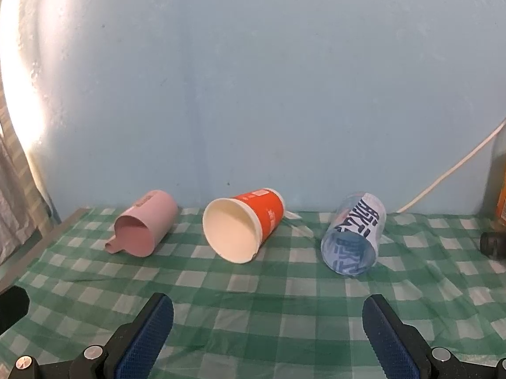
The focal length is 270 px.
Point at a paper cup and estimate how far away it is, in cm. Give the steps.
Pixel: (238, 223)
Edge pixels: (238, 195), (252, 258)
Span in pixels = √((252 − 238)² + (258 − 195)²) = 65 px
Actual span ≈ 8.2 cm
Depth = focal length × actual span / span in pixels = 270 × 8.2 / 65 = 34.1 cm
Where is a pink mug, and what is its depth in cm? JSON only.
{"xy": [143, 225], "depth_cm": 38.6}
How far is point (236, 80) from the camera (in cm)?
37.6
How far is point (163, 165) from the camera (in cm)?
47.5
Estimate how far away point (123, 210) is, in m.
0.524
